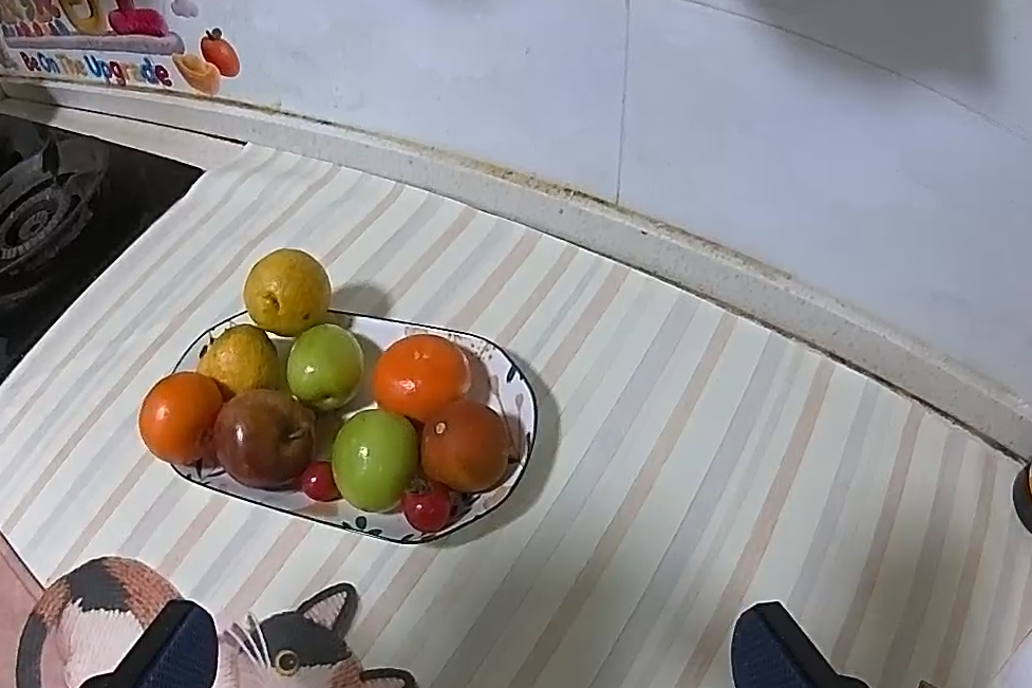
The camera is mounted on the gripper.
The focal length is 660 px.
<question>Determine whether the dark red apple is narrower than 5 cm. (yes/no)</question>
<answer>No.</answer>
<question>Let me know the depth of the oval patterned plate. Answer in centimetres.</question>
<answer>43.7 cm or so.</answer>
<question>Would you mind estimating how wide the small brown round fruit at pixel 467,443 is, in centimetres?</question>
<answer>About 5.2 cm.</answer>
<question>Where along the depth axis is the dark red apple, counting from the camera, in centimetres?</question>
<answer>The depth is 38.8 cm.</answer>
